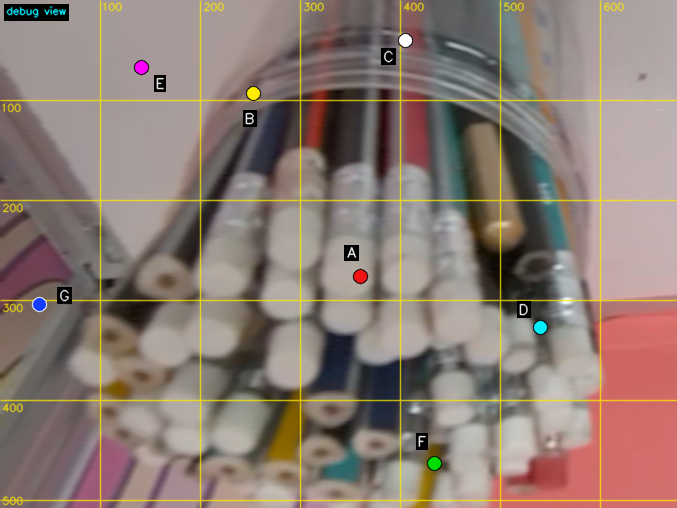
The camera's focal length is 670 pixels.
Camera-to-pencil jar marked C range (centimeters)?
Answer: 12.8
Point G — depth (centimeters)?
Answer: 46.3
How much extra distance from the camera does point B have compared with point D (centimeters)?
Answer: 2.5
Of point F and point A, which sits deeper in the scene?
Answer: point F
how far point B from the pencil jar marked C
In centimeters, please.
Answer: 2.8
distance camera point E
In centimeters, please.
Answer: 32.4
